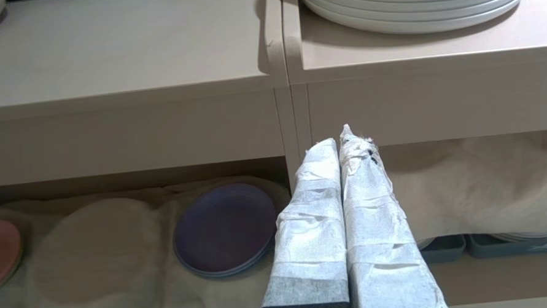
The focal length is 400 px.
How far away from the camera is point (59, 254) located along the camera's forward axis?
78.4cm

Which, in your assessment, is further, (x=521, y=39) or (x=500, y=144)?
(x=500, y=144)

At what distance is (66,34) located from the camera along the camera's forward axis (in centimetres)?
47.9

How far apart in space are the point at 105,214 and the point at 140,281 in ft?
0.63

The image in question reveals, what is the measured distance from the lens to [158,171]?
0.87 metres

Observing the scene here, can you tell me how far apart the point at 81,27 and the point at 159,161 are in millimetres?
196

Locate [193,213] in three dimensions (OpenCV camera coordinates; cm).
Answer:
(-15.3, 11.6, 77.8)

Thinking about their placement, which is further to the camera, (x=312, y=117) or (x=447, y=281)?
(x=447, y=281)

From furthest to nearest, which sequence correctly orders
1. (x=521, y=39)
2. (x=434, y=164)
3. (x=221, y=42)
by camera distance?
(x=434, y=164), (x=221, y=42), (x=521, y=39)

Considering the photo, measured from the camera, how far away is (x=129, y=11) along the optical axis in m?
0.50

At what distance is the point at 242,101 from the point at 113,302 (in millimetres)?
513

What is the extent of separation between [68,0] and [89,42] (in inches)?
6.22

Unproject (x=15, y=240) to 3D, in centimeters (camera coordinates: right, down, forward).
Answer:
(-49.7, 16.8, 80.0)

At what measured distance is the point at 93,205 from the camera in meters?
0.86

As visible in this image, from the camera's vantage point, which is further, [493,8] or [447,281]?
[447,281]

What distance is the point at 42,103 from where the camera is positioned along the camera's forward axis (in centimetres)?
37.6

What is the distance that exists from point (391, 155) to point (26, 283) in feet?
2.28

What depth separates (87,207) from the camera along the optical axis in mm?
859

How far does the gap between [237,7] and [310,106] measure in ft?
0.57

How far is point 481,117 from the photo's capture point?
15.16 inches

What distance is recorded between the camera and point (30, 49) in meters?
0.46

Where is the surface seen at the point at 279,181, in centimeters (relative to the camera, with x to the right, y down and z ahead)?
(1.3, 5.8, 81.6)

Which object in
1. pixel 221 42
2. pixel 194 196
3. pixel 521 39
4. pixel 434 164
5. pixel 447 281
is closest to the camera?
pixel 521 39
